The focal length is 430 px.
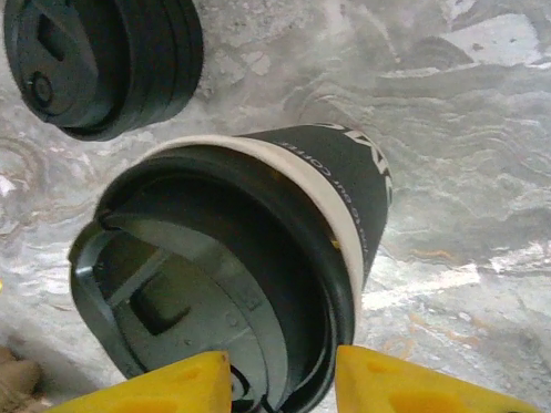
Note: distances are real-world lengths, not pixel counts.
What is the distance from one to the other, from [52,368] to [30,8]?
0.340 metres

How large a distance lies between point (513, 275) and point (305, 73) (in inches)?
5.43

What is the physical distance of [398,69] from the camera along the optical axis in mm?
194

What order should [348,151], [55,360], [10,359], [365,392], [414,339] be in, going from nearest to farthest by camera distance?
[365,392]
[348,151]
[414,339]
[55,360]
[10,359]

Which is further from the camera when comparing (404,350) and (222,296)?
(404,350)

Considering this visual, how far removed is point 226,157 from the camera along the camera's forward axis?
114 mm

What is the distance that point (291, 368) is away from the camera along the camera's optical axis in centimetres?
10.7

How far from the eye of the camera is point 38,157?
0.325 metres

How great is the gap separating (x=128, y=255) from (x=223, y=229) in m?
0.034

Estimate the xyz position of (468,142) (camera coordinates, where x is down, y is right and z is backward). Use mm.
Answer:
(-28, 86, -191)

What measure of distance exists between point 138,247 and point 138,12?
0.130 metres

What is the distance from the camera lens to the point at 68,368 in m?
0.400

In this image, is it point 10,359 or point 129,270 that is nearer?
point 129,270

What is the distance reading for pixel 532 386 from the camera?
21.2 centimetres

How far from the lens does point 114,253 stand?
0.402ft

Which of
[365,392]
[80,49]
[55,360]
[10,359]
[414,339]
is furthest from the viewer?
[10,359]

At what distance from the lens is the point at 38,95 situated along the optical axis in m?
0.221

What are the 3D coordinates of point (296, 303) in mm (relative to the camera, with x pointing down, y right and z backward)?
(24, 5, -104)

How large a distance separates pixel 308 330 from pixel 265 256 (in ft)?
0.076

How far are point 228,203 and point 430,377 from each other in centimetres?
5.9

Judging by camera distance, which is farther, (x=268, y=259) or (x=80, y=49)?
(x=80, y=49)

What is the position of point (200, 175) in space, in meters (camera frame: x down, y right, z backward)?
(-0.008, -0.020, -0.114)

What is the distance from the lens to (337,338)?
0.362ft
